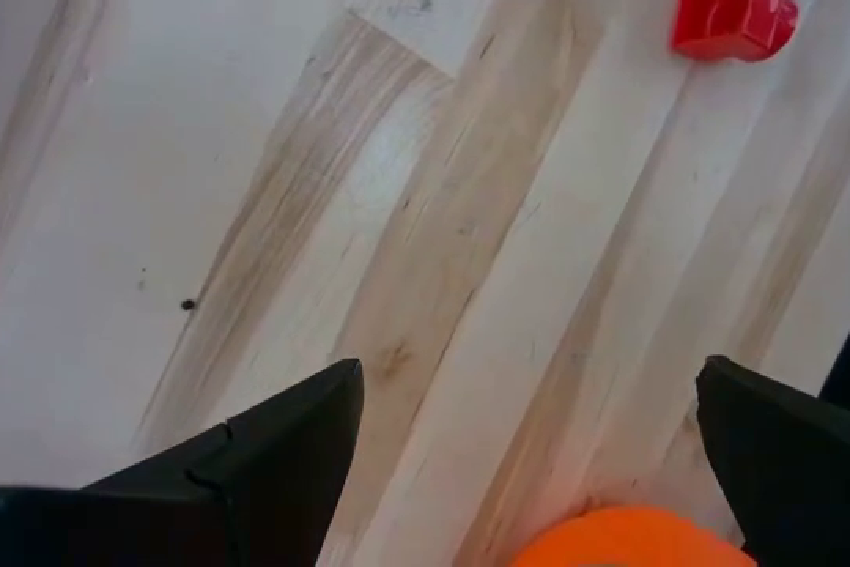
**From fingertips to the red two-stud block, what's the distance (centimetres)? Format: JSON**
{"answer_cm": 15.4}

